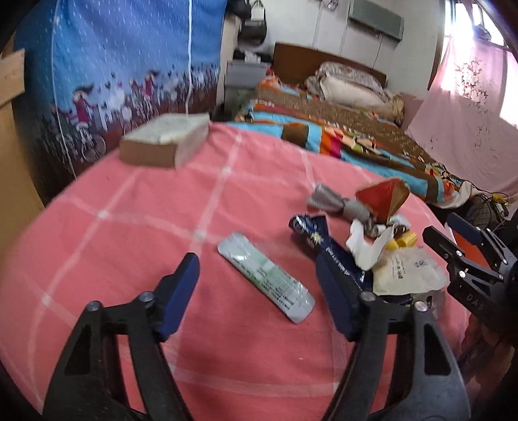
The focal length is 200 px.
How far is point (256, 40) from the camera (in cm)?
174.4
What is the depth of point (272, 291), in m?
0.121
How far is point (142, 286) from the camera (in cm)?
10.9
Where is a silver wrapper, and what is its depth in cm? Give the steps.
Pixel: (265, 276)
Edges: (256, 287), (277, 264)
Span in the image = √((277 - 256)² + (287 - 264)²) = 31 px
Actual span ≈ 2.1 cm
Depth = focal length · actual span / span in the image = 200 · 2.1 / 31 = 13.5 cm
